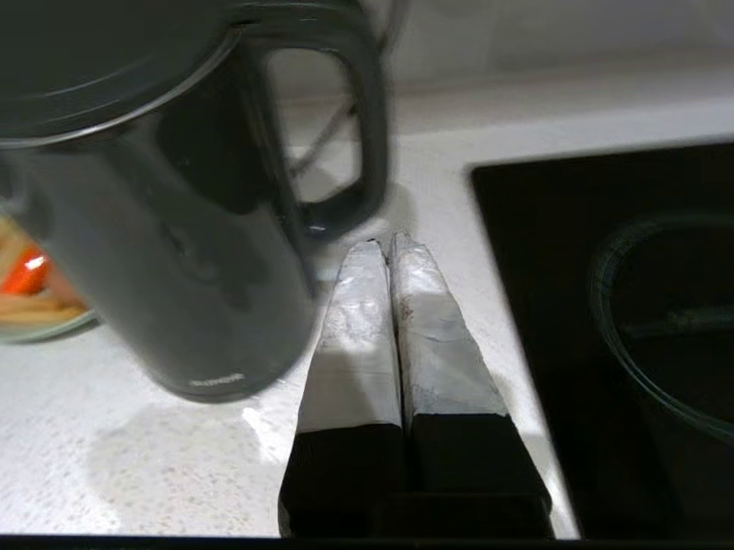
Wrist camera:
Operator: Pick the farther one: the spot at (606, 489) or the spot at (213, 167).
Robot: the spot at (606, 489)
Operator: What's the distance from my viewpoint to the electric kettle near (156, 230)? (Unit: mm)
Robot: 205 millimeters
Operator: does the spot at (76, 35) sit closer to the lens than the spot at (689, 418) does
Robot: yes
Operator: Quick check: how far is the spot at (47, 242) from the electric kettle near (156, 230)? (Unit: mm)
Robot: 49 millimeters
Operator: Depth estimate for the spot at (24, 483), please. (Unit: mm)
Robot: 311 millimeters
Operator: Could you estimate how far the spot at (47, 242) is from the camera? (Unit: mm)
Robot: 206 millimeters
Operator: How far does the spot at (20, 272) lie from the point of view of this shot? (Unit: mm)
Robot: 373 millimeters
